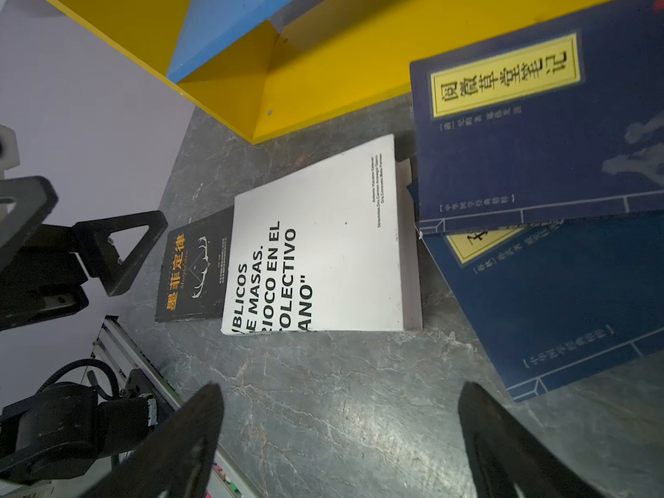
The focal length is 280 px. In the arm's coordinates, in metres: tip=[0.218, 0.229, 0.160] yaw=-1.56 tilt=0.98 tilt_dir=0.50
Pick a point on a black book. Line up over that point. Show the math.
Black book: at (191, 274)
Going straight down, the gripper lands at: (452, 371)
Offset right in the picture ≈ -0.373 m
Offset up in the picture ≈ 0.121 m
Picture right, in the arm's axes = (cos(yaw), sin(yaw)) = (cos(-1.56), sin(-1.56)) = (0.011, -1.000)
Picture up, in the arm's axes = (-sin(yaw), cos(yaw)) = (1.000, 0.011)
Move = offset right * picture right + offset up * picture up = -0.373 * (0.011, -1.000) + 0.121 * (1.000, 0.011) = (0.117, 0.374) m
New position = tip + move = (0.218, 0.229) + (0.117, 0.374) = (0.335, 0.603) m
Length of the move = sqrt(0.117^2 + 0.374^2) = 0.392 m
Lined up before the move (within 0.02 m)? 0.392 >= 0.02, so no
